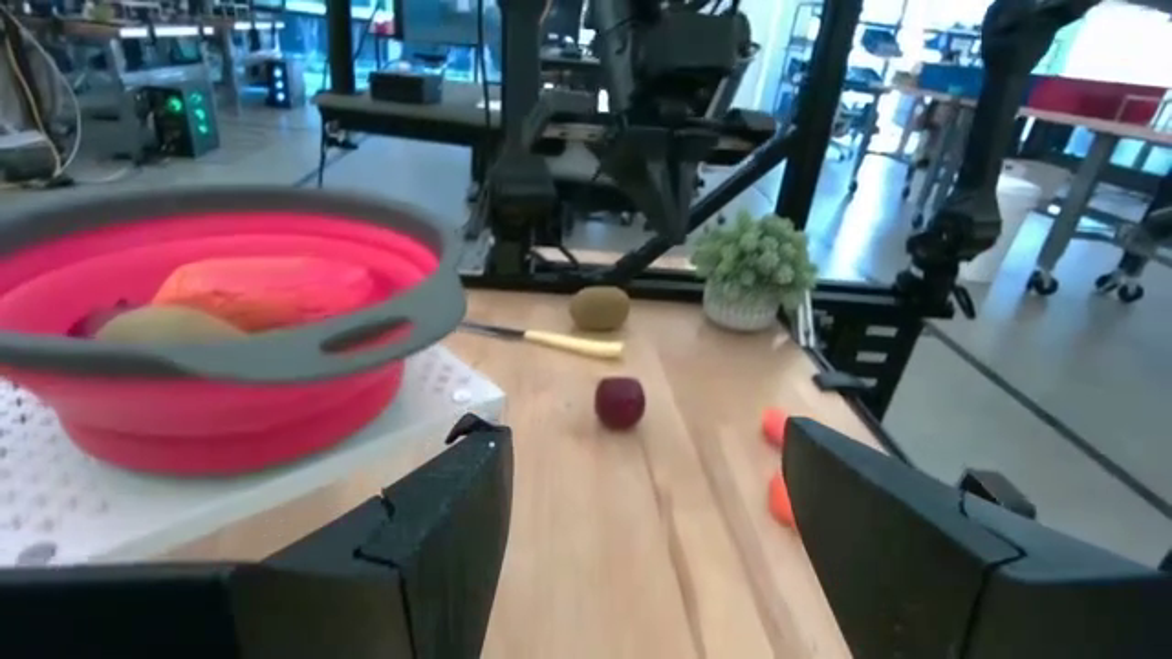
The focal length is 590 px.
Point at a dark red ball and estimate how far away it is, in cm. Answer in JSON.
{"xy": [619, 401], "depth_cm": 51.7}
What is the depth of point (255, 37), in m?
5.00
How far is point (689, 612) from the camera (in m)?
0.37
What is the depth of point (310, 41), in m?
5.17
